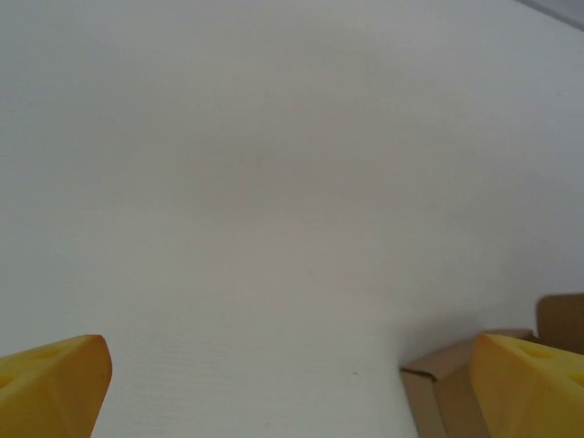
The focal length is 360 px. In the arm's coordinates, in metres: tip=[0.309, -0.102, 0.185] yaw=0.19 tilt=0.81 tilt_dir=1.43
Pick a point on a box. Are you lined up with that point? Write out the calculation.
Box: pixel (436, 380)
Spot straight below the gripper: (216, 336)
Offset right in the picture ≈ 0.147 m
Offset up in the picture ≈ -0.029 m
Picture right, in the arm's axes = (cos(yaw), sin(yaw)) = (cos(0.19), sin(0.19)) = (0.982, 0.189)
Picture up, in the arm's axes = (-sin(yaw), cos(yaw)) = (-0.189, 0.982)
Move = offset right × picture right + offset up × picture up = 0.147 × (0.982, 0.189) + (-0.029) × (-0.189, 0.982) = (0.150, -0.001) m
New position = tip + move = (0.309, -0.102) + (0.150, -0.001) = (0.459, -0.103) m
Length of the move = √(0.150² + (-0.001)²) = 0.150 m
Lined up (within 0.02 m)? 0.150 ≥ 0.02, so no
